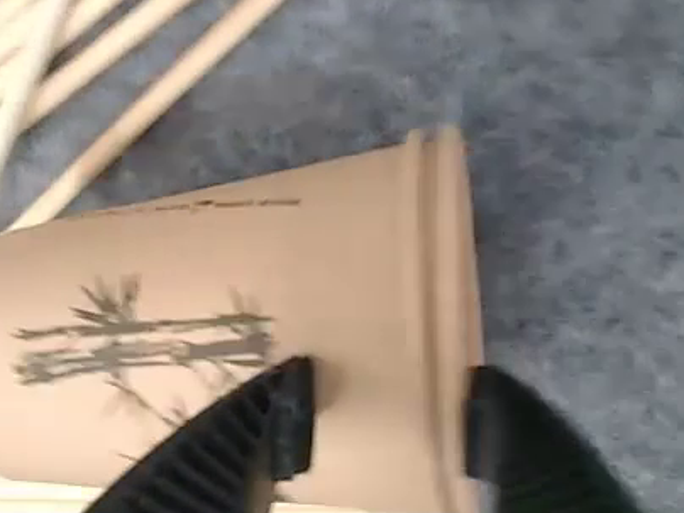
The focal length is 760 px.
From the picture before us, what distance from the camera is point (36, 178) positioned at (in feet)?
0.610

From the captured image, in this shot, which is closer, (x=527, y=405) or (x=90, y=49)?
(x=527, y=405)

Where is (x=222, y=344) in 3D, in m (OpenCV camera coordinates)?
(-0.023, 0.017, 0.151)

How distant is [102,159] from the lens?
0.180 m

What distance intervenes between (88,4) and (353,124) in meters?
0.062

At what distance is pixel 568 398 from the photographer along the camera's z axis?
0.185m

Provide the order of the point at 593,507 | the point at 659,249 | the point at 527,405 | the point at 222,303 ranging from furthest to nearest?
the point at 659,249 → the point at 222,303 → the point at 527,405 → the point at 593,507

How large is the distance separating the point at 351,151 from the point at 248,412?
0.255 ft

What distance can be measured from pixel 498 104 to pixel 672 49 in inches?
1.51

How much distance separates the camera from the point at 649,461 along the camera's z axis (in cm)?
18.7

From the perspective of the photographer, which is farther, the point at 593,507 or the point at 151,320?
the point at 151,320

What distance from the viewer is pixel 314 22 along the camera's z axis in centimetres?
16.8

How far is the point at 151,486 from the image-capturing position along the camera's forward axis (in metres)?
0.098

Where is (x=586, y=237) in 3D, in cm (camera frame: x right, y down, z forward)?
(5.7, -0.4, 17.3)

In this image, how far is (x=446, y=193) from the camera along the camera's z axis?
5.27 inches

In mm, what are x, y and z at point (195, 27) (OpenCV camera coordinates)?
(-32, -50, 171)

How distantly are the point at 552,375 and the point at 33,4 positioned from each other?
0.145 meters

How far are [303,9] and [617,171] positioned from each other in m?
0.078

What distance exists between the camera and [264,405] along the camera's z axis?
0.389ft

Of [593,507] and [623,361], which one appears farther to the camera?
[623,361]

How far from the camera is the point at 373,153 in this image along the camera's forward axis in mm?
159

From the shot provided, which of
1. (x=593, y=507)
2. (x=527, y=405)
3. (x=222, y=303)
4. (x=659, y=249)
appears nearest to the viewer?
(x=593, y=507)

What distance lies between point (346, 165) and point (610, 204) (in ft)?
0.203
